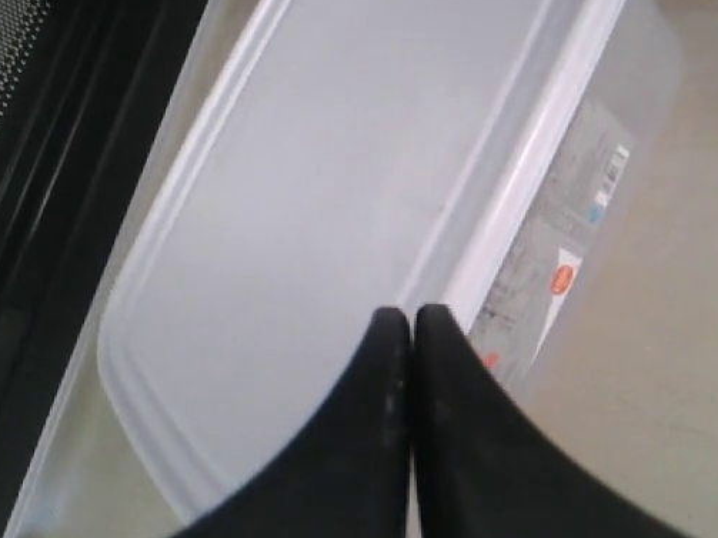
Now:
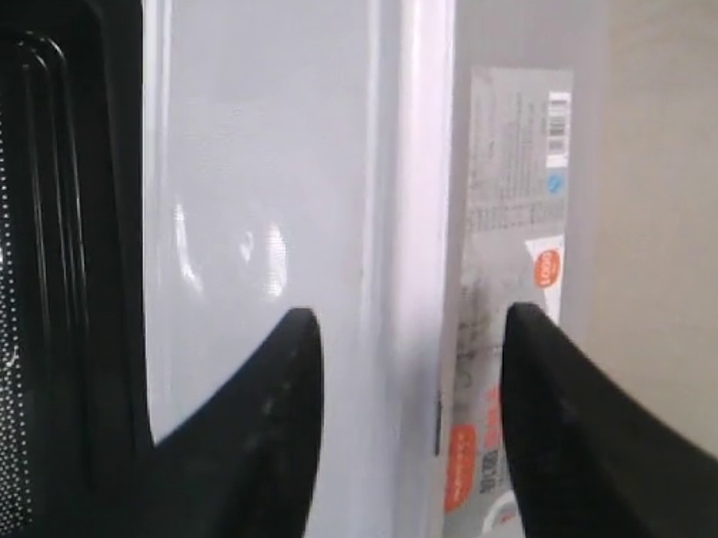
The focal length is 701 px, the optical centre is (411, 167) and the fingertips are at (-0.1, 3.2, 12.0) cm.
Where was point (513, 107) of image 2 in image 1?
[597, 139]
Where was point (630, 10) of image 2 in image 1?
[680, 120]
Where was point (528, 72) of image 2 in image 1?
[614, 120]
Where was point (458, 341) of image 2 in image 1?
[489, 296]
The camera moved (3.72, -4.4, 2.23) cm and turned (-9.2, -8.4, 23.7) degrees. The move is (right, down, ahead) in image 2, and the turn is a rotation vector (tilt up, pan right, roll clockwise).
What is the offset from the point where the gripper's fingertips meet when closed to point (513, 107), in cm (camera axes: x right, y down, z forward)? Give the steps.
Match in image 1: (597, 139)
Lens distortion: small
With the camera's turn undone = (597, 139) rotated by (9.2, 8.4, -23.7) degrees = (663, -78)
Shift in y = -78 - 107 = -185 px
Pixels from centre = -78 - 167 = -245 px
Depth = (focal length · move down - pixels from centre · move ahead) / shift = (701 · (-4.4) - (-245) · 2.23) / (-185) = (-3084.4 - (-546.35)) / (-185) = -2538.05 / (-185) = 13.7 cm
Right of the camera = (x - centre x) · depth / focal length = (513 - 411) · 13.7 / 701 = 2.0 cm
Down from the camera = (y - centre y) · depth / focal length = (107 - 167) · 13.7 / 701 = -1.2 cm
Offset = (right, down, depth) - fingertips = (2.0, -1.2, 13.7) - (-0.1, 3.2, 12.0) = (2.1, -4.4, 1.7) cm
If I closed now, would that point be between the fingertips? no
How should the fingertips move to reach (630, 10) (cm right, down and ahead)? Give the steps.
Match in image 1: (680, 120)
Lens distortion: small
With the camera's turn undone = (680, 120) rotated by (9.2, 8.4, -23.7) degrees = (744, -139)
Shift in y = -139 - 10 = -149 px
Pixels from centre = -139 - 167 = -306 px
Depth = (focal length · move down - pixels from centre · move ahead) / shift = (701 · (-4.4) - (-306) · 2.23) / (-149) = (-3084.4 - (-682.38)) / (-149) = -2402.02 / (-149) = 16.1 cm
Right of the camera = (x - centre x) · depth / focal length = (630 - 411) · 16.1 / 701 = 5.0 cm
Down from the camera = (y - centre y) · depth / focal length = (10 - 167) · 16.1 / 701 = -3.6 cm
Offset = (right, down, depth) - fingertips = (5.0, -3.6, 16.1) - (-0.1, 3.2, 12.0) = (5.1, -6.8, 4.1) cm
If I closed now, would that point be between the fingertips? no
